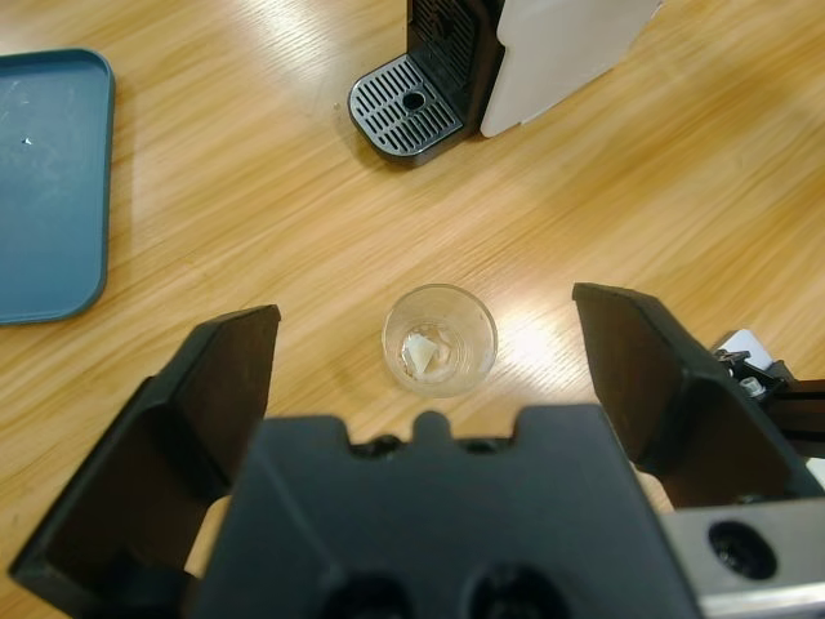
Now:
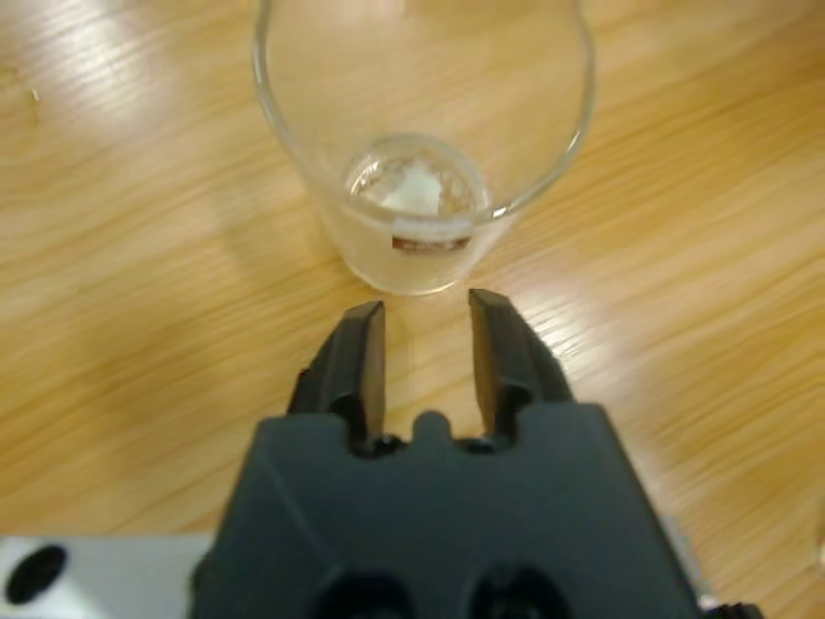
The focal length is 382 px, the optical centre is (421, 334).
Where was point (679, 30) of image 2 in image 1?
[533, 177]
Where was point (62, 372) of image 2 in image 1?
hidden
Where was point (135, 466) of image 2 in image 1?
hidden
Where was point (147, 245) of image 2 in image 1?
[284, 341]
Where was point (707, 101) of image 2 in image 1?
[552, 213]
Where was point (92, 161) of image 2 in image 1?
[247, 304]
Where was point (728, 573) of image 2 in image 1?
hidden
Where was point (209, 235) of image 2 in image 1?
[313, 331]
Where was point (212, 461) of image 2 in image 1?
hidden
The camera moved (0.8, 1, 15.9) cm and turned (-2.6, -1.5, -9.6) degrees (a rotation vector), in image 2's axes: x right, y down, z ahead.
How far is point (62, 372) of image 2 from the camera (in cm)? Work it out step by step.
In image 1: hidden, so can't triangulate
Estimated depth ≈ 14.4 cm
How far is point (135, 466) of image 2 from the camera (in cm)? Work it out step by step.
In image 1: hidden, so can't triangulate
Estimated depth ≈ 14.3 cm
